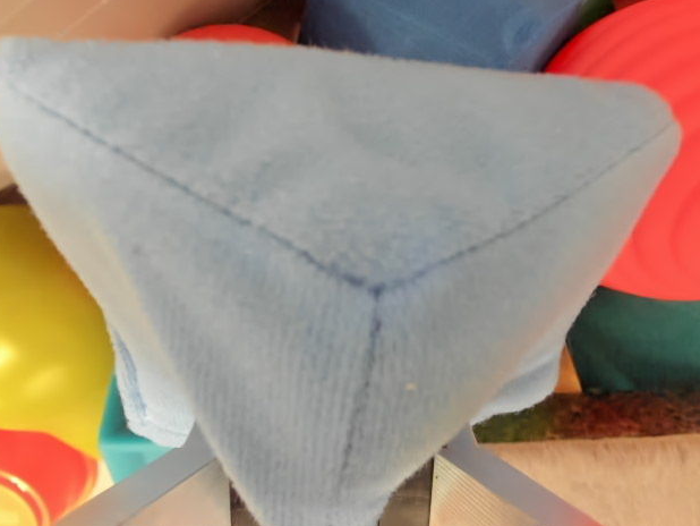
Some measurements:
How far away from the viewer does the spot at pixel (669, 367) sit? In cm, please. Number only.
18.8
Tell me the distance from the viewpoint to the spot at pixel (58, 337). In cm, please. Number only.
15.7
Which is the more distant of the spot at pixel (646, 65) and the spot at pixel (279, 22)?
spot at pixel (279, 22)
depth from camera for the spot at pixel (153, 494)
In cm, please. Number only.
10.9
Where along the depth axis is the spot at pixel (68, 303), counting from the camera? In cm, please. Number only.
15.9
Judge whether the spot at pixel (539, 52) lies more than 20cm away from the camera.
No
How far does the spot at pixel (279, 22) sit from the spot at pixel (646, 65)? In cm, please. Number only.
9.2
